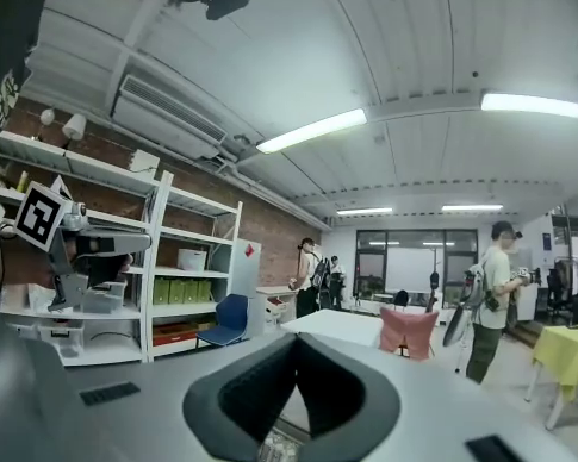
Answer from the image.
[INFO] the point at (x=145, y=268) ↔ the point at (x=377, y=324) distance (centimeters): 209
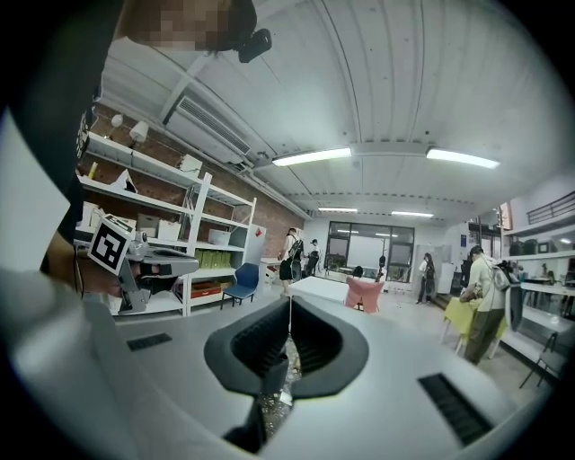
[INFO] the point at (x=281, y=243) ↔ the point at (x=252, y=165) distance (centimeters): 268
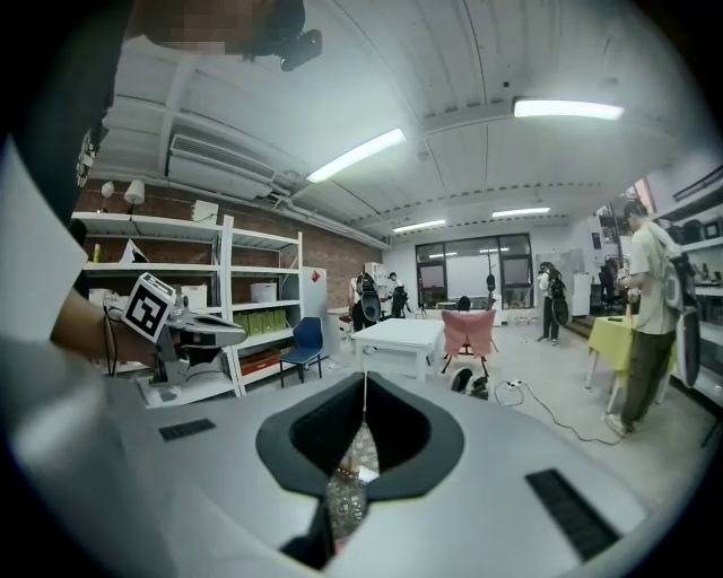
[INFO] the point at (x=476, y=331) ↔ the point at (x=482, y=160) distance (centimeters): 228
